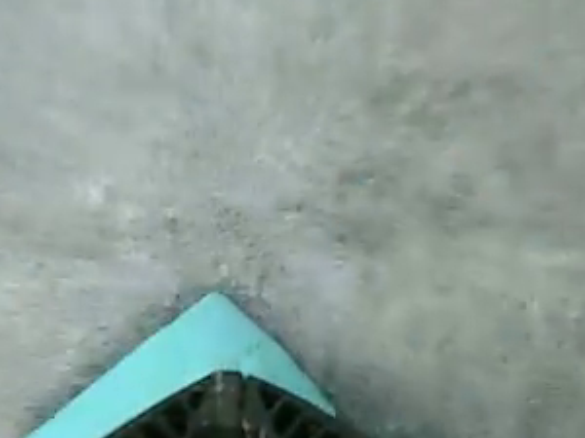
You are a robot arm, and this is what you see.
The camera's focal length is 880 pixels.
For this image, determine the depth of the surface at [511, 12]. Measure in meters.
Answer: 0.155 m or so.
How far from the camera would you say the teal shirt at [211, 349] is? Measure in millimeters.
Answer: It's roughly 160 mm from the lens.
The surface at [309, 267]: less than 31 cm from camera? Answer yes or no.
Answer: yes
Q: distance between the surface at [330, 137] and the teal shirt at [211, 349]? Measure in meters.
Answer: Around 0.044 m.
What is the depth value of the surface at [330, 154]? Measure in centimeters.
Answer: The surface at [330, 154] sits about 15.9 cm away.
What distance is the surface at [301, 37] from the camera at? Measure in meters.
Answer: The camera is 0.154 m from the surface at [301, 37].
